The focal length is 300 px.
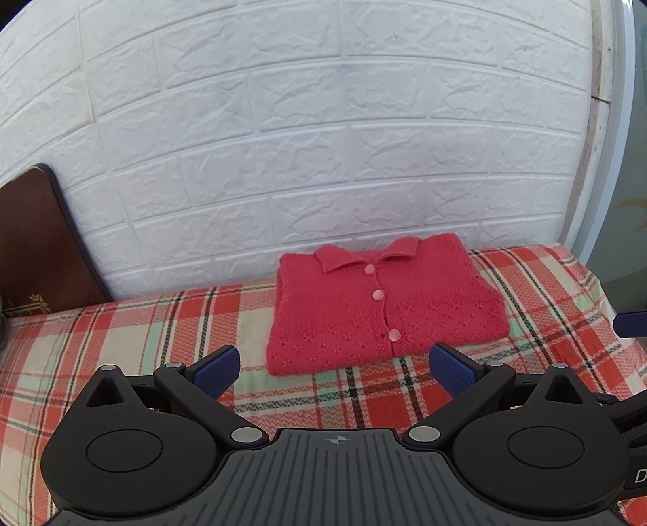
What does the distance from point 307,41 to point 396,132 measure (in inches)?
5.67

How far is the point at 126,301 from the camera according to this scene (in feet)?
1.197

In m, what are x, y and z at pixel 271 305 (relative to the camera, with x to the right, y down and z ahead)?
(-0.072, 0.035, 0.335)

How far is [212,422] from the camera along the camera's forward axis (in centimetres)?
6.6

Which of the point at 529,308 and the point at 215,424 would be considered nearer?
the point at 215,424

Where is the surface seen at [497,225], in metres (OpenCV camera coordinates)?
(0.250, -0.075, 0.419)

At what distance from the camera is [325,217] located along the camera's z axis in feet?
1.231

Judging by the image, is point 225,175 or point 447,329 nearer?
point 447,329

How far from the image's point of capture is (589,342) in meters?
0.245

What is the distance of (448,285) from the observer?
0.296 metres

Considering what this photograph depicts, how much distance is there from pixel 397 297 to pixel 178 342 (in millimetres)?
245

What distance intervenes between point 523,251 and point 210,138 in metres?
0.430

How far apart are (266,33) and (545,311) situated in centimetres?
42.7

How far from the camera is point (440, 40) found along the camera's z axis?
24.7 centimetres

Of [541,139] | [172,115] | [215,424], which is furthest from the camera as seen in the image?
[541,139]

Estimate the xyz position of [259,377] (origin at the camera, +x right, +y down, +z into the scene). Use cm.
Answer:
(-7.3, 9.8, 26.9)

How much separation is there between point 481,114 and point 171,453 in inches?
16.23

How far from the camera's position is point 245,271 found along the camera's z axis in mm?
408

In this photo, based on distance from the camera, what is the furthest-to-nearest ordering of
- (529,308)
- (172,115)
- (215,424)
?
(529,308) → (172,115) → (215,424)

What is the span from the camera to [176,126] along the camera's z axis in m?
0.271

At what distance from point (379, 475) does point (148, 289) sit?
0.458 metres

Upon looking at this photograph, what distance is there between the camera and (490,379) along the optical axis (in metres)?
0.085
